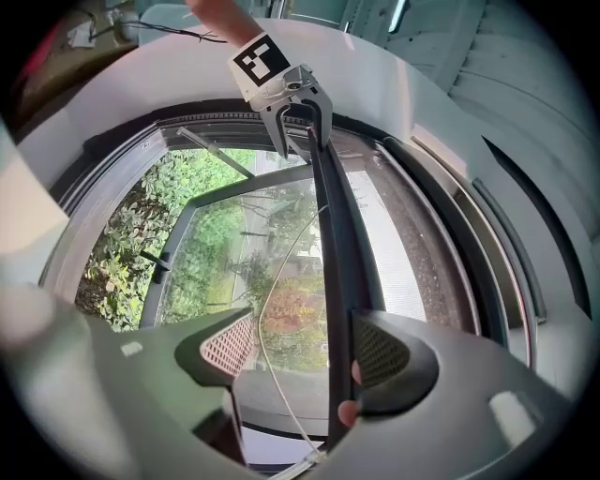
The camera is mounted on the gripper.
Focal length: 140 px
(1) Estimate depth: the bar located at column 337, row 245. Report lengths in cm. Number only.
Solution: 11.2
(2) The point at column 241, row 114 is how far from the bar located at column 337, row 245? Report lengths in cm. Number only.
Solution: 43.3
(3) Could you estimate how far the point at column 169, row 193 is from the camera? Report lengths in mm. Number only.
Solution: 540
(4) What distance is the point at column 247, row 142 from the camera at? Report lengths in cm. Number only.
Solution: 40.6
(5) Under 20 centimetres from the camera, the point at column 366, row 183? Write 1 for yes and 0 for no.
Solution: 0
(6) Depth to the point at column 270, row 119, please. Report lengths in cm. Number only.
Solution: 18.5
